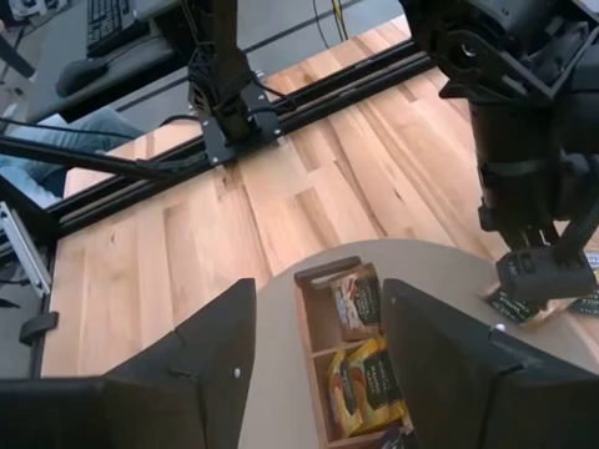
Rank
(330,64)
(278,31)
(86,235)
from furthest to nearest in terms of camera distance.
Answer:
(278,31) → (330,64) → (86,235)

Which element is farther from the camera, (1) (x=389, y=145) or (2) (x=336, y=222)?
(1) (x=389, y=145)

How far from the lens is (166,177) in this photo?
64.3 centimetres

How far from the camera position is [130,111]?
211.7 centimetres

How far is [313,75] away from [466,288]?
18.72 inches

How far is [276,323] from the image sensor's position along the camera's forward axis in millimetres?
455

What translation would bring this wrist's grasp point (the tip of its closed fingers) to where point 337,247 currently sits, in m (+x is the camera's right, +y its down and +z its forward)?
(0.039, 0.009, 0.386)

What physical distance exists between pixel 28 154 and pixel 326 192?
41.6cm

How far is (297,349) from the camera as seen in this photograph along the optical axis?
43.0 cm

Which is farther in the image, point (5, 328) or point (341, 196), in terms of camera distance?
point (5, 328)

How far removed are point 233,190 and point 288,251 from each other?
0.156 meters

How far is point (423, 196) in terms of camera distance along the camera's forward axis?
1.652ft

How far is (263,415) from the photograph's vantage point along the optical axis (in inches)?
15.69

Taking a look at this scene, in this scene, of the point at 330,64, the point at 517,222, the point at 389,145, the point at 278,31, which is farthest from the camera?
the point at 278,31

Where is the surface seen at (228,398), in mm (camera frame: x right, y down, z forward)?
(-13, 32, 73)

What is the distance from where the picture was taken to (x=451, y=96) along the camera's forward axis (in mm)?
317

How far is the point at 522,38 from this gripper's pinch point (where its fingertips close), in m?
0.228

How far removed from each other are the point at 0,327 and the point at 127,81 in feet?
4.826

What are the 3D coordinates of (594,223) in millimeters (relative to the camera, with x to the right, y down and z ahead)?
(211, 0, 295)

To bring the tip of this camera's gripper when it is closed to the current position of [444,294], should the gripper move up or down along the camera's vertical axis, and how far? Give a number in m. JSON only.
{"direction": "down", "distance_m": 0.054}

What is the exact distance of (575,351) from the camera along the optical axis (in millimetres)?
359

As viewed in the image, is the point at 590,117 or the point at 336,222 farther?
the point at 336,222

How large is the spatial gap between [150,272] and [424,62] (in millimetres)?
523

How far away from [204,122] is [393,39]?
14.32 inches

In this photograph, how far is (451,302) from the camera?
415mm

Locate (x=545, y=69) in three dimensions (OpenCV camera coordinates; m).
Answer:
(0.150, -0.095, 0.251)

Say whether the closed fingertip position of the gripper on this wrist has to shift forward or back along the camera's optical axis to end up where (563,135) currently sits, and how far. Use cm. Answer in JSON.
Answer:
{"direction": "forward", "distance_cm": 15.3}
